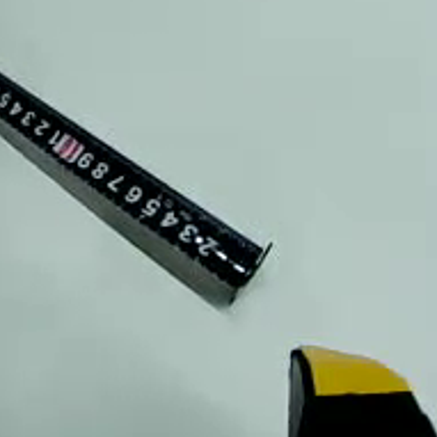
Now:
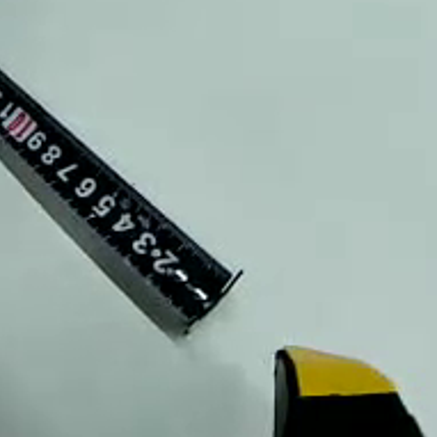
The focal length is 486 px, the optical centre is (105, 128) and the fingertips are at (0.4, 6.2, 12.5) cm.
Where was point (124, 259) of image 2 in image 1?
[174, 247]
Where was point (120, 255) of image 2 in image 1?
[170, 244]
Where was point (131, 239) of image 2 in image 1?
[177, 231]
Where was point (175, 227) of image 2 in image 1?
[212, 218]
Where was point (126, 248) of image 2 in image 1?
[174, 238]
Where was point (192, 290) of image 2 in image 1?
[232, 265]
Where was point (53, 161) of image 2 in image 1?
[103, 175]
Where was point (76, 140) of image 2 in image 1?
[121, 156]
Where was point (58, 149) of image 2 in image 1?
[105, 166]
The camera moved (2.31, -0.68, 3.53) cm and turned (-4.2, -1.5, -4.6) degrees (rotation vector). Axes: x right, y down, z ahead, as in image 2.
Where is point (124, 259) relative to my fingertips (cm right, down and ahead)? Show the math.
In image 1: (174, 247)
Lens distortion: small
Corrected for the turn = (174, 247) rotated by (4.2, 1.5, 4.6) degrees = (178, 216)
Parallax in x = 178 − 124 = 54 px
Pixels from centre = 178 − 105 = 73 px
Depth = (focal length × move right − pixels from centre × move ahead) / parallax = (486 × 2.31 − 73 × 3.53) / 54 = (1122.66 − 257.69) / 54 = 864.97 / 54 = 16.0 cm
Right of the camera ≈ 0.6 cm
Down from the camera ≈ 4.5 cm
Offset = (right, down, depth) − fingertips = (0.6, 4.5, 16.0) − (0.4, 6.2, 12.5) = (0.2, -1.7, 3.5) cm
If I closed now, would that point be between the fingertips? no
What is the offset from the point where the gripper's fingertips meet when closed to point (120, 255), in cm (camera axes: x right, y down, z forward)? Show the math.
In image 1: (170, 244)
Lens distortion: small
Corrected for the turn = (170, 244) rotated by (4.2, 1.5, 4.6) degrees = (174, 213)
Parallax in x = 174 − 120 = 54 px
Pixels from centre = 174 − 105 = 69 px
Depth = (focal length × move right − pixels from centre × move ahead) / parallax = (486 × 2.31 − 69 × 3.53) / 54 = (1122.66 − 243.57) / 54 = 879.09 / 54 = 16.3 cm
Right of the camera = (x − centre x) × depth / focal length = (120 − 105) × 16.3 / 486 = 0.5 cm
Down from the camera = (y − centre y) × depth / focal length = (255 − 128) × 16.3 / 486 = 4.3 cm
Offset = (right, down, depth) − fingertips = (0.5, 4.3, 16.3) − (0.4, 6.2, 12.5) = (0.1, -1.9, 3.8) cm
If I closed now, would that point be between the fingertips? no
